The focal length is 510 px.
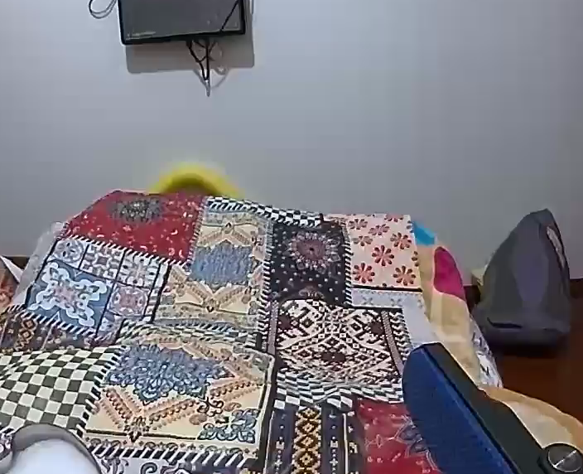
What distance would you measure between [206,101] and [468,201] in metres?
0.949

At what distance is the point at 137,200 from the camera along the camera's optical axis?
3.260 feet

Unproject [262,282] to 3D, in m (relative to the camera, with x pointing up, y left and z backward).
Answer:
(-0.076, 0.049, -0.862)

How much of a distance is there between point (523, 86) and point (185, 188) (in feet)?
3.982

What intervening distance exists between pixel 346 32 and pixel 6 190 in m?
1.351

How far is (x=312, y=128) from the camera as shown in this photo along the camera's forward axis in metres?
1.624

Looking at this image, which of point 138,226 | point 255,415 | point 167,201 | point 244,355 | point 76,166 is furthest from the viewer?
point 76,166

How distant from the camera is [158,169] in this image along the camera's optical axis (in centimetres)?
167.8

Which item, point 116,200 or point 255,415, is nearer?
point 255,415

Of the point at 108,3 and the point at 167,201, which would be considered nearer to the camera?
the point at 167,201

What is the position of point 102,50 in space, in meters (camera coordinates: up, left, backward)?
(0.620, 0.609, -1.525)

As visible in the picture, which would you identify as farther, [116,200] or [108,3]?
[108,3]

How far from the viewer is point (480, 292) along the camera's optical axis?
5.692ft

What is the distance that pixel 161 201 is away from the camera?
1.000 meters

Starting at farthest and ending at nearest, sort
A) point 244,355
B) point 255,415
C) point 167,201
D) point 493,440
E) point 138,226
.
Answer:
1. point 167,201
2. point 138,226
3. point 244,355
4. point 255,415
5. point 493,440

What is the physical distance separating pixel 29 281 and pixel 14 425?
0.399 metres

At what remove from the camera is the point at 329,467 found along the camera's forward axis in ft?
1.366

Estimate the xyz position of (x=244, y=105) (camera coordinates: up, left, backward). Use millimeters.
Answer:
(419, 143, -1598)

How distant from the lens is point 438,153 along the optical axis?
1644 millimetres

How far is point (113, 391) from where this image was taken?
0.481m

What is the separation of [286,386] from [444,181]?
1.291 meters

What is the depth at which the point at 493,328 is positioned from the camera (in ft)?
4.922

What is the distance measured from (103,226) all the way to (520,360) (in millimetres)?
1321
